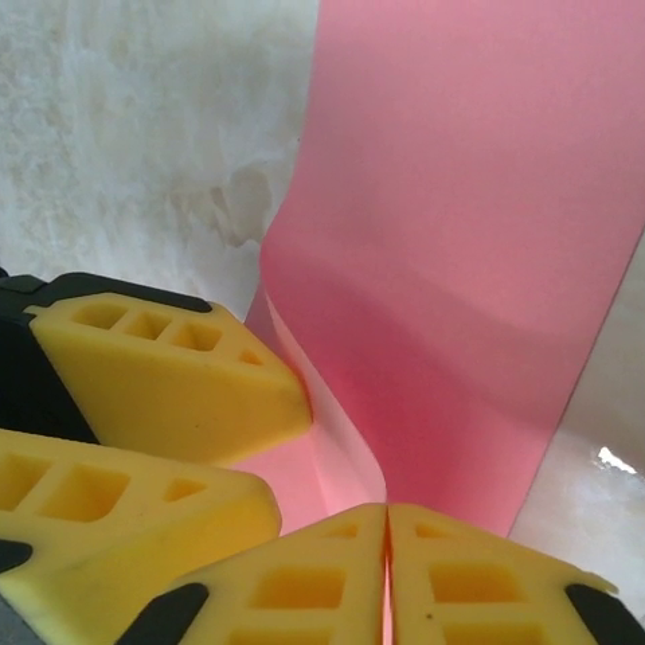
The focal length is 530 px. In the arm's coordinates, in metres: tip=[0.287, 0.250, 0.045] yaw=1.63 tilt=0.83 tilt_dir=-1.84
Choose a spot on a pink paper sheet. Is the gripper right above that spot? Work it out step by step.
Pink paper sheet: pixel (491, 141)
Spot straight below the gripper: (504, 463)
Offset right in the picture ≈ -0.004 m
Offset up in the picture ≈ 0.068 m
Picture right, in the arm's axes = (cos(yaw), sin(yaw)) = (cos(1.63), sin(1.63)) = (-0.059, 0.998)
Picture up, in the arm's axes = (-sin(yaw), cos(yaw)) = (-0.998, -0.059)
Move = offset right × picture right + offset up × picture up = -0.004 × (-0.059, 0.998) + 0.068 × (-0.998, -0.059) = (-0.068, -0.008) m
Goal = tip + move = (0.287, 0.250) + (-0.068, -0.008) = (0.219, 0.242) m
Distance to move = √((-0.068)² + (-0.008)²) = 0.068 m
Lined up (within 0.02 m)? 0.068 ≥ 0.02, so no
